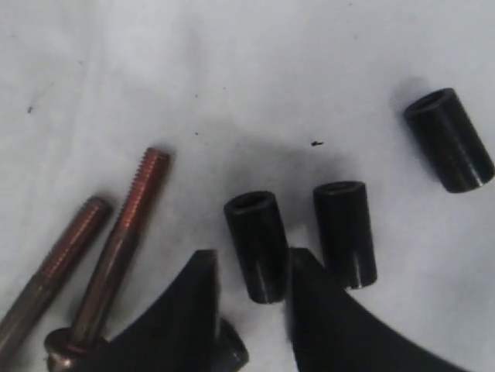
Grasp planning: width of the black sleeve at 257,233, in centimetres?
1.7

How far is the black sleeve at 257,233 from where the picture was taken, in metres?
0.124

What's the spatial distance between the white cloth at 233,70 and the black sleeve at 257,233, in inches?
2.3

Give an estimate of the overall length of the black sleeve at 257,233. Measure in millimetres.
38

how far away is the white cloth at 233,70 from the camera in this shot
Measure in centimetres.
13.7

